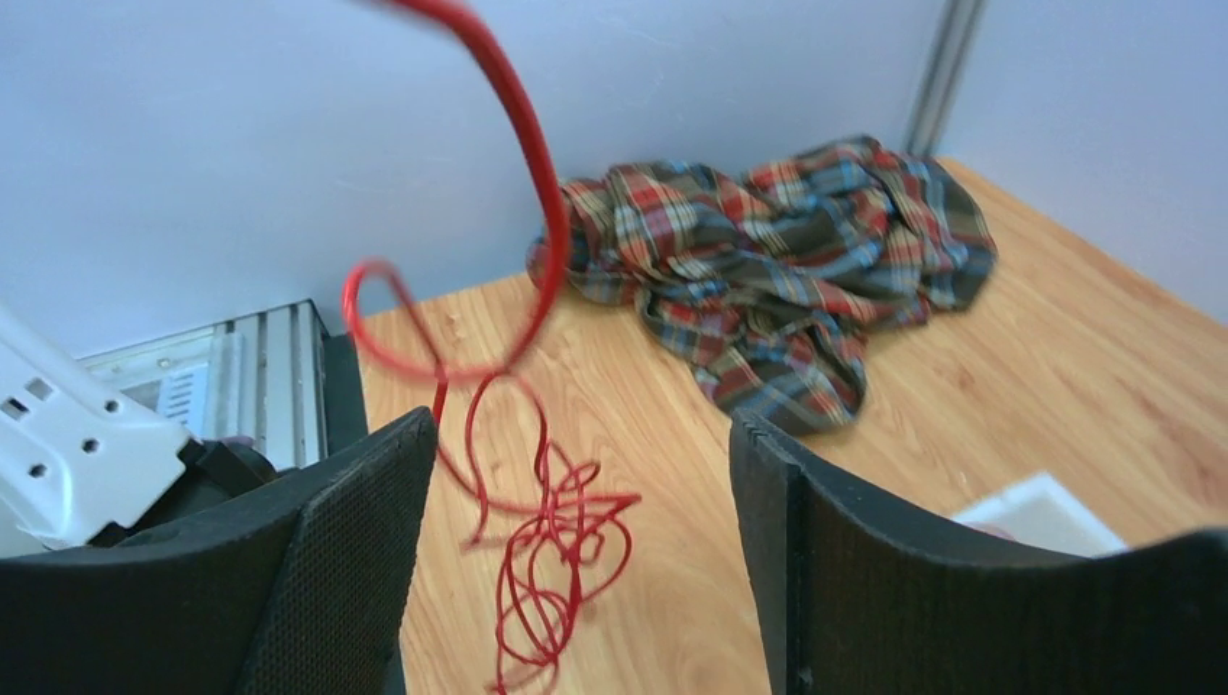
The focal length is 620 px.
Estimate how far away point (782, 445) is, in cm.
11.5
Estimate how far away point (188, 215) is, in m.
0.526
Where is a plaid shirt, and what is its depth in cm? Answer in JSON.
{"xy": [791, 259], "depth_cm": 53.2}
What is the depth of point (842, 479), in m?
0.098
